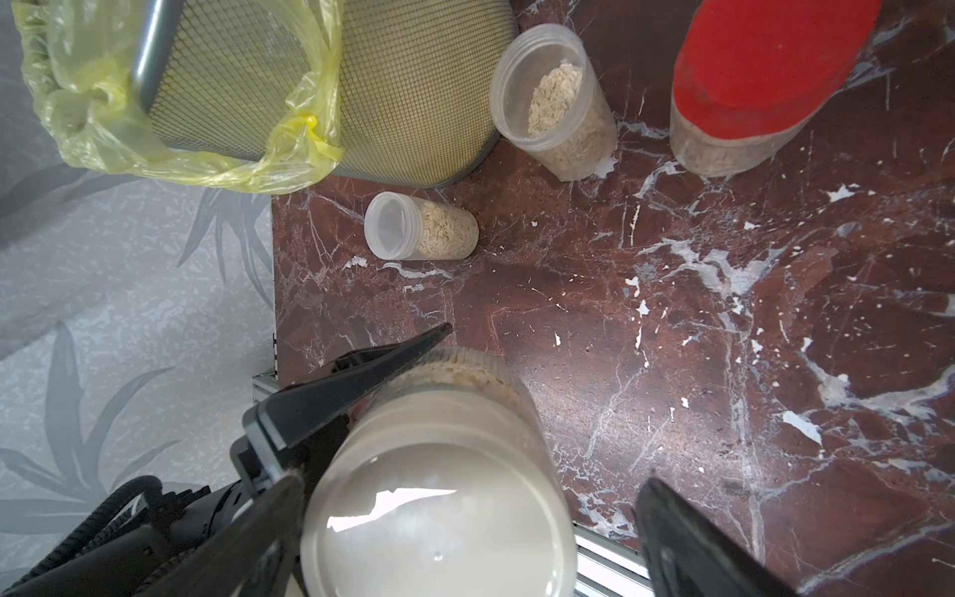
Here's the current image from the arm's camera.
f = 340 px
**Determine the left-right offset of the thin yellow plastic liner from the fingertips. Answer in centimetres.**
left: 13.7

**how far in front of the tool tip is the thin yellow plastic liner, along the approach
Answer in centimetres.**
8.1

**wrist view, fingers at the thin yellow plastic liner, up or down?**
up

